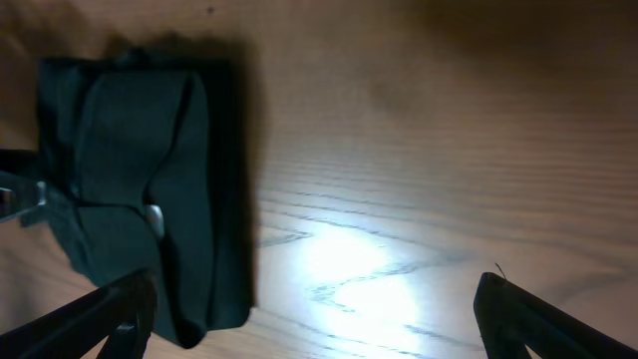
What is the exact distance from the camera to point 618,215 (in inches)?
7.23

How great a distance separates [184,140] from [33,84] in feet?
0.644

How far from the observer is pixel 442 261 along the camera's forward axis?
0.216 metres

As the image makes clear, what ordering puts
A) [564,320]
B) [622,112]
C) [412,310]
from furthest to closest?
[412,310]
[622,112]
[564,320]

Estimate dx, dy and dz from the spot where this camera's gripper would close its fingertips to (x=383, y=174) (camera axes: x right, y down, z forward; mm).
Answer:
(45, -38, 123)

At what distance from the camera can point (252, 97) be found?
0.234 m

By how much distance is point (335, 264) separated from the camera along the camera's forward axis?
0.238 metres

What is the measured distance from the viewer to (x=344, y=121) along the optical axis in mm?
219

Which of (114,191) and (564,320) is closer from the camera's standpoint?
(564,320)

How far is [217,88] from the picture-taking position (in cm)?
21.6

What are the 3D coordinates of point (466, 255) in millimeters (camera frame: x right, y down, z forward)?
(98, 51, 211)

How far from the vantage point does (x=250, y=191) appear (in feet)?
0.813

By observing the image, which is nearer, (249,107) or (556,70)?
(556,70)

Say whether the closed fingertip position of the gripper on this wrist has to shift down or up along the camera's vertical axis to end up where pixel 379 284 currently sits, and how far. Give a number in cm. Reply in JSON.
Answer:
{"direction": "down", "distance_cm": 4.1}

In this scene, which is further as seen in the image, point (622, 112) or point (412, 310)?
point (412, 310)

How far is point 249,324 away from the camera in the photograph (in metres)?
0.269

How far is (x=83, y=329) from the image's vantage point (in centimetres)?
6.6

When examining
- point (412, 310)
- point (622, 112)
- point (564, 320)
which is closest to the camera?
point (564, 320)

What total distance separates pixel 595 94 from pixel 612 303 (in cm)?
12.4

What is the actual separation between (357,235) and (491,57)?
140mm

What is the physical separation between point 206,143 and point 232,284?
10.8cm

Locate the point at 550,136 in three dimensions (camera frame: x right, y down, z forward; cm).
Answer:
(13.7, -2.4, 18.7)

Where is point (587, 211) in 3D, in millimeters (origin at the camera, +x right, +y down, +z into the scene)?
(159, 20, 188)

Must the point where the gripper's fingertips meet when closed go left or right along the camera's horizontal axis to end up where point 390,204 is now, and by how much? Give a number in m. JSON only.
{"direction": "right", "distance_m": 0.050}

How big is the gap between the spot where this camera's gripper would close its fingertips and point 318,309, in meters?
0.167

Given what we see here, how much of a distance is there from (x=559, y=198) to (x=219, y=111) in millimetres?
220

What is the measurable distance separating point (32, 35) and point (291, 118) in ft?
0.832
